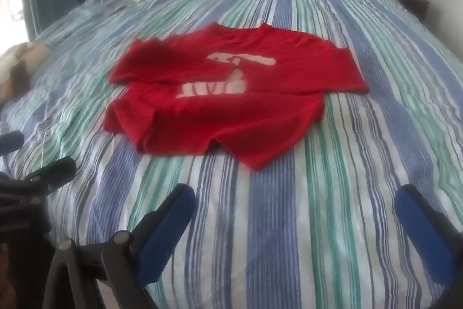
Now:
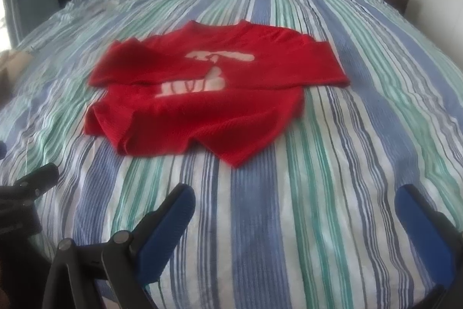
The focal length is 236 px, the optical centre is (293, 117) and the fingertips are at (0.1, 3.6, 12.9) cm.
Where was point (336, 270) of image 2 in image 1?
[347, 276]
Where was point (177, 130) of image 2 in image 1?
[197, 131]
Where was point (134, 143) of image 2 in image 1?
[154, 142]
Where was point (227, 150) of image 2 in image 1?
[247, 153]
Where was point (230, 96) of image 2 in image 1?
[251, 99]
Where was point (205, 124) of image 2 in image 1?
[227, 126]
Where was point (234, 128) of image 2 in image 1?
[255, 131]
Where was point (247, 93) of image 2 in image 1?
[268, 97]
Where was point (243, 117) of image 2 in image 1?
[264, 120]
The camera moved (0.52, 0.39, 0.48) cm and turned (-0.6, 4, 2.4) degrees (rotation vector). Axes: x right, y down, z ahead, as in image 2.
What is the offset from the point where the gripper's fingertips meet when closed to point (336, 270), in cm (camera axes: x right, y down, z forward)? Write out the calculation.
In image 1: (347, 276)
Lens distortion: too large to triangulate
Depth by eye ≈ 19.3 cm
Right of the camera ≈ 4.2 cm
Down from the camera ≈ 15.0 cm
From the fingertips = (right, down, depth) − fingertips = (4.2, 15.0, 19.3) − (0.1, 3.6, 12.9) = (4.1, 11.4, 6.4) cm
Would the fingertips close on that exact spot? no
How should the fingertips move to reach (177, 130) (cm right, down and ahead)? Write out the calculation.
In image 1: (197, 131)
Lens distortion: too large to triangulate
Depth by eye ≈ 27.7 cm
Right of the camera ≈ -15.0 cm
Down from the camera ≈ 1.7 cm
From the fingertips = (right, down, depth) − fingertips = (-15.0, 1.7, 27.7) − (0.1, 3.6, 12.9) = (-15.1, -1.9, 14.8) cm
Would the fingertips close on that exact spot? no
